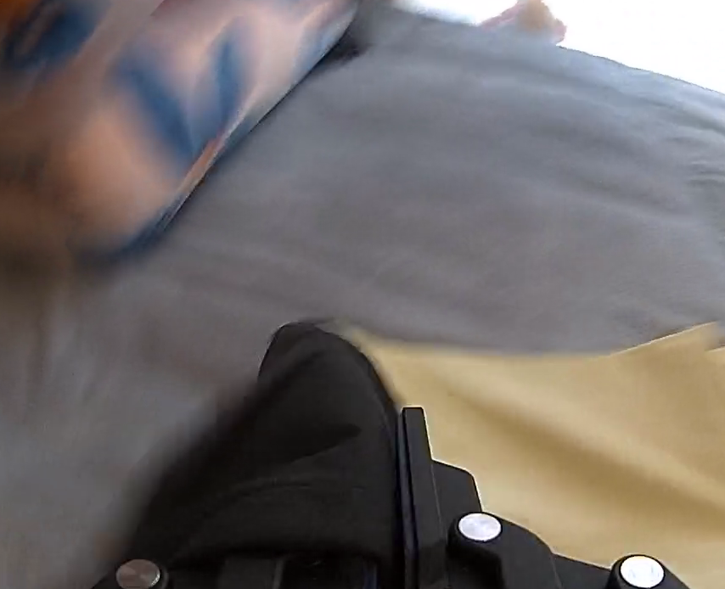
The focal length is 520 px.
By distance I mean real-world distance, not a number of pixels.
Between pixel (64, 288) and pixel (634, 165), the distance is 558 mm.
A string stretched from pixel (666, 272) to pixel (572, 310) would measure 120 mm.
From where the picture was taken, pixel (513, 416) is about 254 mm away.
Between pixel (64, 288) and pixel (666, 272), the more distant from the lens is pixel (666, 272).
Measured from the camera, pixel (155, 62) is 333 mm away.
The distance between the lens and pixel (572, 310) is 338 mm.
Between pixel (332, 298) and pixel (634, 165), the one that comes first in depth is pixel (332, 298).
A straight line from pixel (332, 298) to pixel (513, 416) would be 136 mm long.
